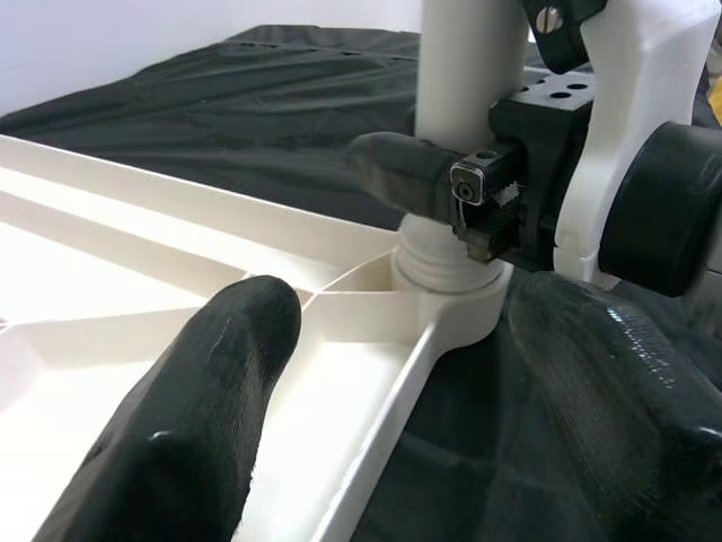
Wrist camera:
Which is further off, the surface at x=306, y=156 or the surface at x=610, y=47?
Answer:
The surface at x=306, y=156.
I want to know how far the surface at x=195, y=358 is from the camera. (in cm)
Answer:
6.4 centimeters.
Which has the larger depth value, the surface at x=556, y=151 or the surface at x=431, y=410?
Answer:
The surface at x=431, y=410.
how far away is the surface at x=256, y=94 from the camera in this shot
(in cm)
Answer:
44.8 centimeters.
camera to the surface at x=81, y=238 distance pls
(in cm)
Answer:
26.0 centimeters.
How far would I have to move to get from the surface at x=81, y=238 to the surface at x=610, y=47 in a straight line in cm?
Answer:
26.9 centimeters.
